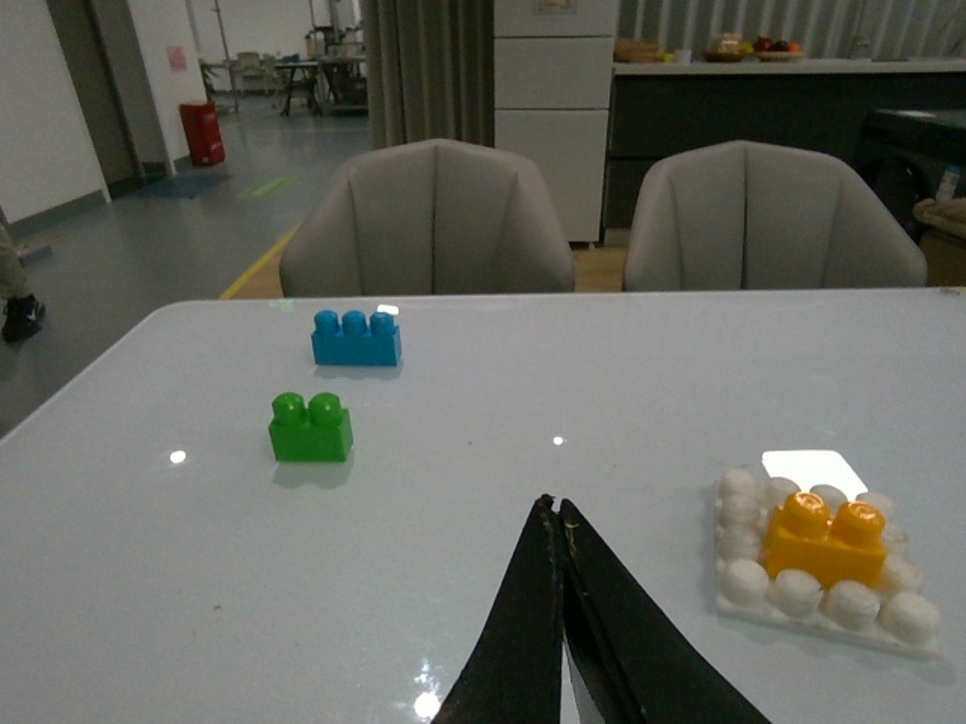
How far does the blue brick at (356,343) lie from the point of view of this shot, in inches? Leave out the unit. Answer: 26.7
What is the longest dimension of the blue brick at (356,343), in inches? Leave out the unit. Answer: 4.0
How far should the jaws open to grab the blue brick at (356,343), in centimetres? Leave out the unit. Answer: 6.1
